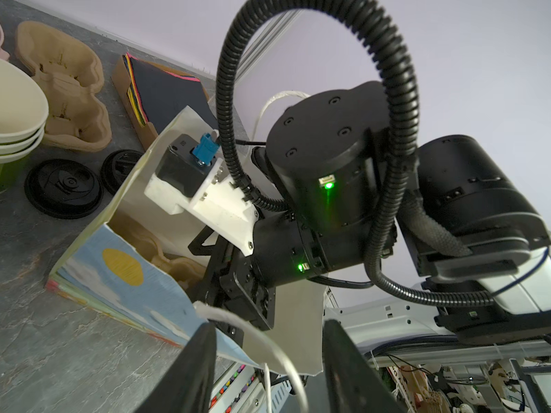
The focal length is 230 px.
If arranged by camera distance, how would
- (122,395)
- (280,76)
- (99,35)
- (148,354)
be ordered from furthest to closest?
(280,76), (99,35), (148,354), (122,395)

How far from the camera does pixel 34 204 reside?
0.297m

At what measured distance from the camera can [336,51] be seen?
698 mm

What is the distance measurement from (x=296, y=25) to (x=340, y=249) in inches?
31.78

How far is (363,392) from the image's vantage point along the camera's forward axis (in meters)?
0.062

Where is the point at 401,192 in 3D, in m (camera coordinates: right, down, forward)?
(0.063, -0.007, 0.120)

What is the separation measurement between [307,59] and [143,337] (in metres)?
0.799

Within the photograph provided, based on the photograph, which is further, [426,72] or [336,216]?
[426,72]

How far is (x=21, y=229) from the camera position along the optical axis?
0.281 metres

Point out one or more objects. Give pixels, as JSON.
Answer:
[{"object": "open paper bag", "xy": [117, 272]}, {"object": "white cord handle", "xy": [274, 350]}]

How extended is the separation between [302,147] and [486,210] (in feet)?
0.363

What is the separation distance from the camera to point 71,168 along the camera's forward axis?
1.097ft

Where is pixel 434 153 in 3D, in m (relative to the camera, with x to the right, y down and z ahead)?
(0.111, -0.035, 0.168)

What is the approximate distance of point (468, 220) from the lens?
140mm

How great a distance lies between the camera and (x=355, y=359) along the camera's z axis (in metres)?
0.072

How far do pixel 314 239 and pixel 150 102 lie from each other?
460 millimetres

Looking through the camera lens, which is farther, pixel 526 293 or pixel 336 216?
pixel 526 293

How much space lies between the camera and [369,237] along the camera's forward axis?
5.88 inches
